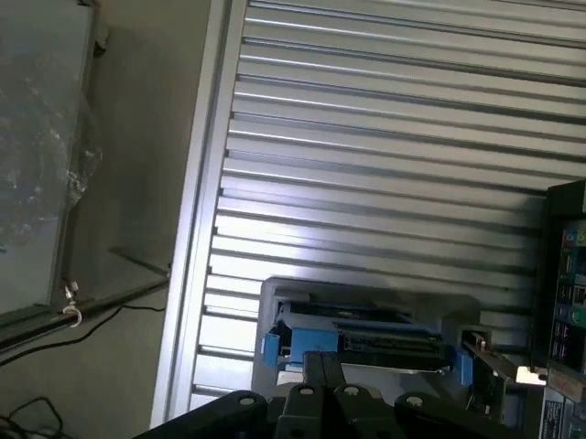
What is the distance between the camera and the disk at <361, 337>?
Maybe 20.6 cm.
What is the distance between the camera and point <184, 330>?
Maybe 36.5 cm.
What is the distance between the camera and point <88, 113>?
Maybe 112.7 cm.
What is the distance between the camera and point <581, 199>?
Maybe 30.3 cm.
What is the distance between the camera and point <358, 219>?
Maybe 36.0 cm.
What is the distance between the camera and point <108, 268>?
Maybe 123.7 cm.
